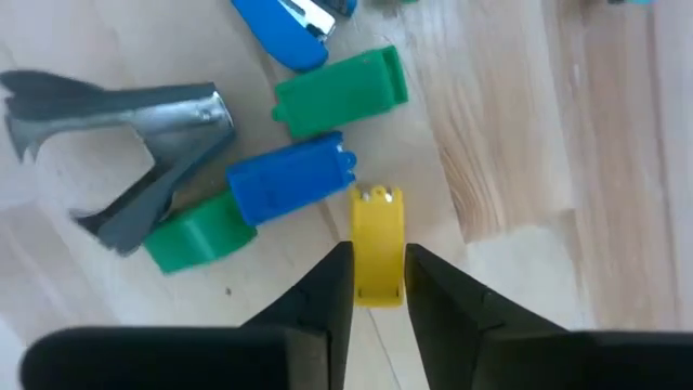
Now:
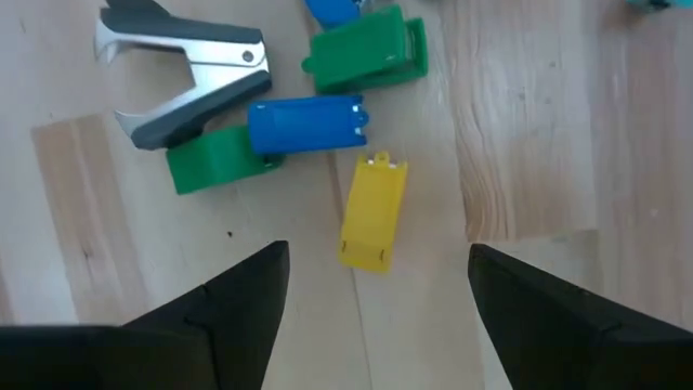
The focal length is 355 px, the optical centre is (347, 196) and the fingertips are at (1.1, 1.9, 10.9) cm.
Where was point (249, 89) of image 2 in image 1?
[214, 146]
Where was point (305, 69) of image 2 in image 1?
[276, 119]
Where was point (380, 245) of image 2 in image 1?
[393, 283]
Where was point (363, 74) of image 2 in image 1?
[347, 122]
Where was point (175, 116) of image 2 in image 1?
[144, 201]
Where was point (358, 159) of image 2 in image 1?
[354, 198]
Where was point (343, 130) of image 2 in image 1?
[333, 175]
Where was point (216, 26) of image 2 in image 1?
[161, 90]
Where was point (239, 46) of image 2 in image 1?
[192, 105]
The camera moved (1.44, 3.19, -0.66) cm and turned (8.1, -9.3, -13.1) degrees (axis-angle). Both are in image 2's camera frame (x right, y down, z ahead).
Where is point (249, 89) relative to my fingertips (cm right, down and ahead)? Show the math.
Same point in image 1: (214, 146)
Lens distortion: small
With the camera's turn undone = (214, 146) rotated by (-8.1, 9.3, 13.1) degrees = (286, 176)
Disparity in y = 176 - 89 = 87 px
Pixels from centre = 176 - 196 = -20 px
Depth = (focal length * move down - pixels from centre * move ahead) / disparity = (355 * 3.19 - (-20) * (-0.66)) / 87 = (1132.45 - 13.2) / 87 = 1119.25 / 87 = 12.9 cm
Right of the camera = (x - centre x) * depth / focal length = (249 - 347) * 12.9 / 355 = -3.6 cm
Down from the camera = (y - centre y) * depth / focal length = (89 - 196) * 12.9 / 355 = -3.9 cm
From the fingertips = (right, down, depth) - fingertips = (-3.6, -3.9, 12.9) - (1.1, 1.9, 10.9) = (-4.7, -5.8, 2.0) cm
If I closed now, would that point be between the fingertips? no
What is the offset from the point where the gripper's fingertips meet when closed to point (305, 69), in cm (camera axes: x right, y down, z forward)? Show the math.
Same point in image 1: (276, 119)
Lens distortion: small
With the camera's turn undone = (276, 119) rotated by (-8.1, 9.3, 13.1) degrees = (348, 164)
Disparity in y = 164 - 69 = 95 px
Pixels from centre = 164 - 196 = -32 px
Depth = (focal length * move down - pixels from centre * move ahead) / disparity = (355 * 3.19 - (-32) * (-0.66)) / 95 = (1132.45 - 21.12) / 95 = 1111.33 / 95 = 11.7 cm
Right of the camera = (x - centre x) * depth / focal length = (305 - 347) * 11.7 / 355 = -1.4 cm
Down from the camera = (y - centre y) * depth / focal length = (69 - 196) * 11.7 / 355 = -4.2 cm
From the fingertips = (right, down, depth) - fingertips = (-1.4, -4.2, 11.7) - (1.1, 1.9, 10.9) = (-2.5, -6.1, 0.8) cm
If I closed now, would that point be between the fingertips? no
